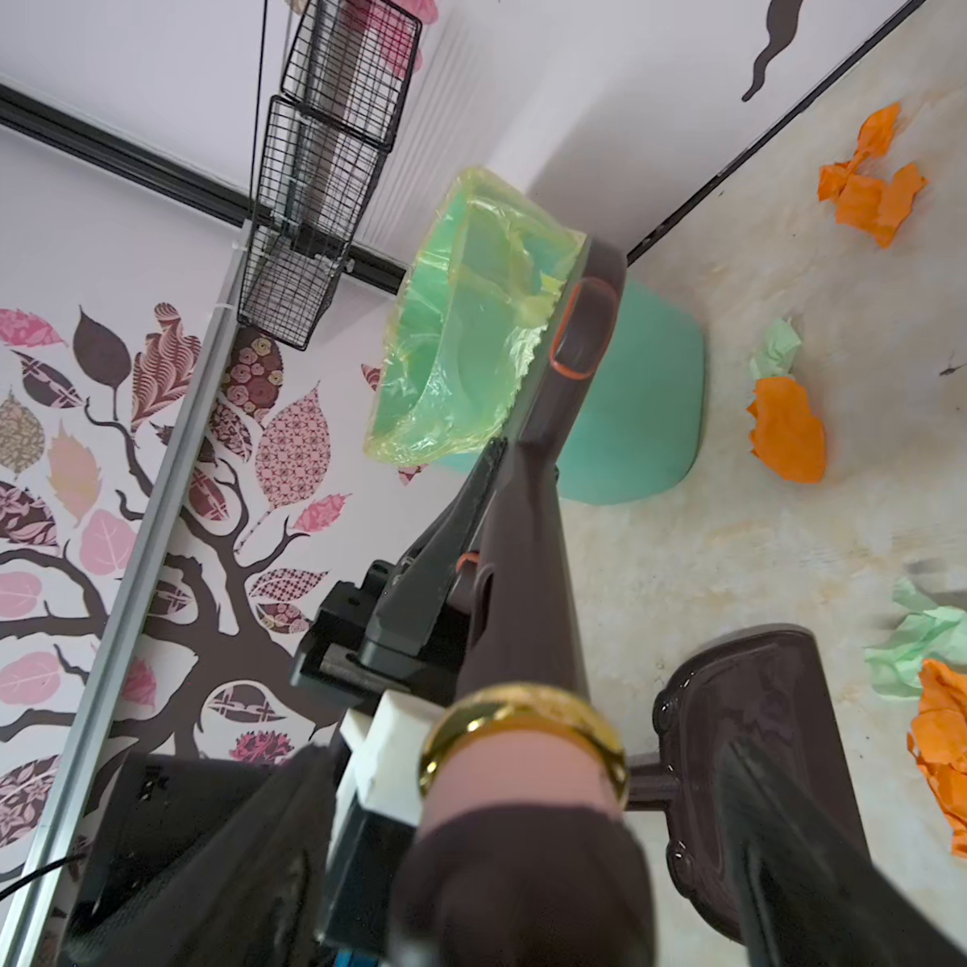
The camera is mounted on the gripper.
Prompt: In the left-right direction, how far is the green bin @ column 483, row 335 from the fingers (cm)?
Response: left 2.4 cm

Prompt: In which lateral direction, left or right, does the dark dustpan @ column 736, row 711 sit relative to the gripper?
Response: right

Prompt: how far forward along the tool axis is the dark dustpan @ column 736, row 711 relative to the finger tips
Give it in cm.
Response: about 20.7 cm

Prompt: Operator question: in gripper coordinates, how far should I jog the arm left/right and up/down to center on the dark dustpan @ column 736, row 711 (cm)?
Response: right 15.5 cm, down 23.8 cm

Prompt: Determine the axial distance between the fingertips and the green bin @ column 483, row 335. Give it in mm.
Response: about 323 mm

